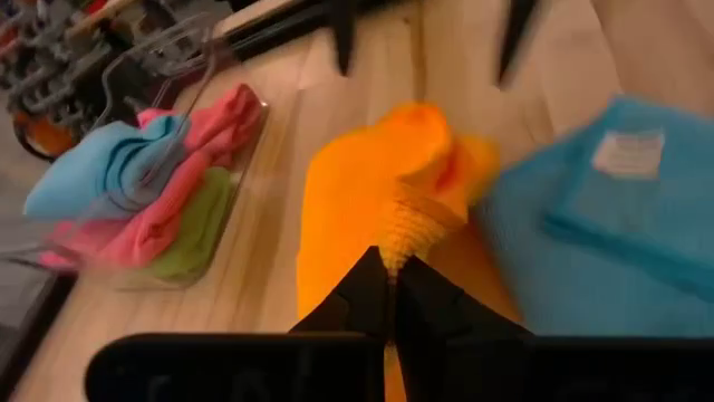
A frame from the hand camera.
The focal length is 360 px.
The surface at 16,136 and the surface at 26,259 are 368 cm apart.
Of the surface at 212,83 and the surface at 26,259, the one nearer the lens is the surface at 26,259.
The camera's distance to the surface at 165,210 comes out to 28 cm.
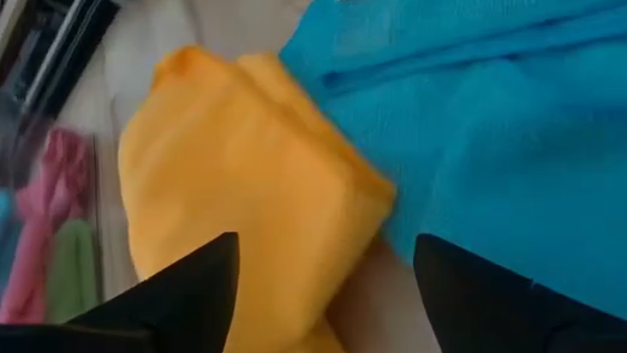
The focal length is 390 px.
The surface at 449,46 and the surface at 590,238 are 8 cm apart.
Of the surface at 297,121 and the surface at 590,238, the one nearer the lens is the surface at 590,238.
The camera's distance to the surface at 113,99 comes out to 39 cm.
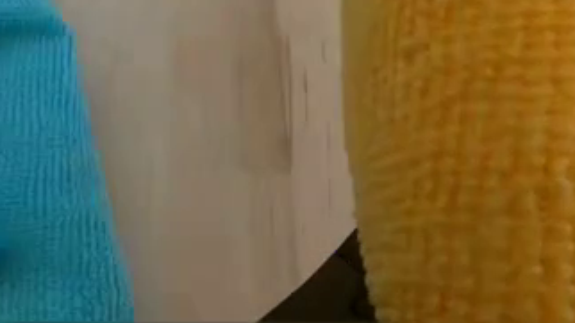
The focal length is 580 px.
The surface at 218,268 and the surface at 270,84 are 8 cm apart.
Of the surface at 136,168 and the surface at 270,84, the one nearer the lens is the surface at 136,168.
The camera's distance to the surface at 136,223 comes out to 20 cm.
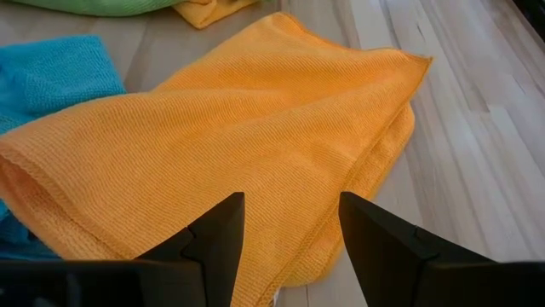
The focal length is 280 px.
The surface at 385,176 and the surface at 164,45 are 24 cm apart.
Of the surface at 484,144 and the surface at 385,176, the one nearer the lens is the surface at 385,176.
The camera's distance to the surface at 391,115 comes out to 25 cm.
